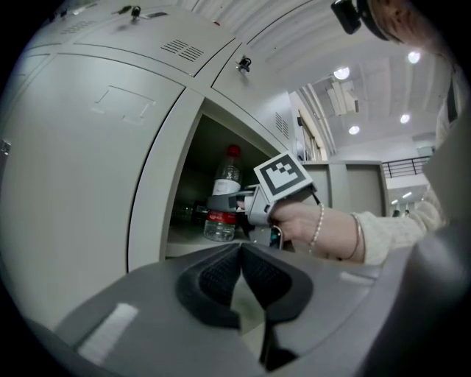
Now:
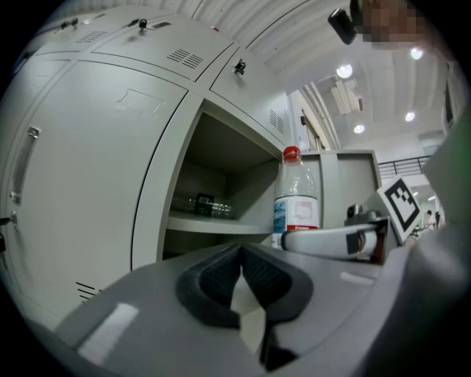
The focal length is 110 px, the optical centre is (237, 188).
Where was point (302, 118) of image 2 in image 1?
[299, 119]
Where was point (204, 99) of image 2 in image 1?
[205, 98]
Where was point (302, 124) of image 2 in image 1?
[298, 125]
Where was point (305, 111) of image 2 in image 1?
[301, 112]
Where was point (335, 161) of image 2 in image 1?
[345, 172]
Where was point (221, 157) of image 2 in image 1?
[220, 162]
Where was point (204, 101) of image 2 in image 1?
[204, 101]
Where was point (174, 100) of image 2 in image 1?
[166, 99]
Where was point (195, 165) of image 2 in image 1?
[191, 170]
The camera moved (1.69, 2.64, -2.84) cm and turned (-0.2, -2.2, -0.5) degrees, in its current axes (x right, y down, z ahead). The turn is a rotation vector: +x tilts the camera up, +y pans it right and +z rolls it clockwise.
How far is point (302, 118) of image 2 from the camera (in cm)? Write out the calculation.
Match in image 1: (299, 119)
Lens distortion: too large to triangulate
Estimated depth ≈ 182.8 cm
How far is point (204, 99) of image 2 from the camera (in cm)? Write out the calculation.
Match in image 1: (205, 98)
Lens distortion: too large to triangulate
Estimated depth ≈ 16.2 cm
